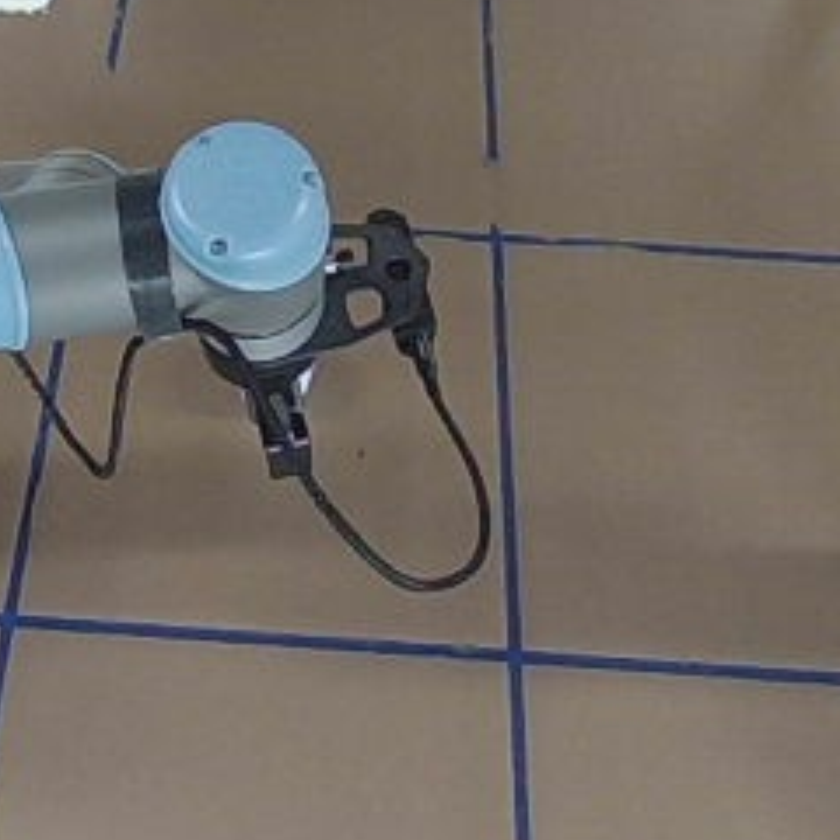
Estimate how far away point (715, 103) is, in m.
1.342
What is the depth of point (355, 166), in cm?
128.7
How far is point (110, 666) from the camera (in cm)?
100.4
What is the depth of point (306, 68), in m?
1.363
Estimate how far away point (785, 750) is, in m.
0.968
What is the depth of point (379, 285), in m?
0.732
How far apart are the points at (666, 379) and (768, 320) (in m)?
0.122
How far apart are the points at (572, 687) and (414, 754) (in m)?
0.134
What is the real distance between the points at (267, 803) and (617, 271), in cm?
58.2
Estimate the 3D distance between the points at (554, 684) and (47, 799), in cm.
39.4
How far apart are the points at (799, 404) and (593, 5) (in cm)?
51.0
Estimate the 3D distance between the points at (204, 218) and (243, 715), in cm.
54.3
